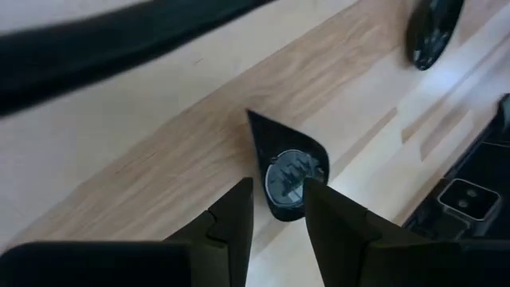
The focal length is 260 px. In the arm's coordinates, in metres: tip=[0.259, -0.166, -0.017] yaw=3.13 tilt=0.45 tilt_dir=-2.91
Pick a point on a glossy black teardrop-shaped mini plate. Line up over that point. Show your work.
Glossy black teardrop-shaped mini plate: pixel (288, 172)
Where the gripper would land: (240, 161)
Offset right in the image: about 0.027 m
Offset up in the image: about -0.008 m
Image right, in the arm's axes = (cos(yaw), sin(yaw)) = (cos(3.13), sin(3.13)) = (-1.000, 0.012)
Image up, in the arm's axes = (-sin(yaw), cos(yaw)) = (-0.012, -1.000)
Move = offset right * image right + offset up * image up = 0.027 * (-1.000, 0.012) + (-0.008) * (-0.012, -1.000) = (-0.027, 0.008) m
New position = tip + move = (0.259, -0.166) + (-0.027, 0.008) = (0.232, -0.158) m
Distance to move = sqrt((-0.027)^2 + 0.008^2) = 0.028 m
Already lined up (within 0.02 m)? 0.028 >= 0.02, so no
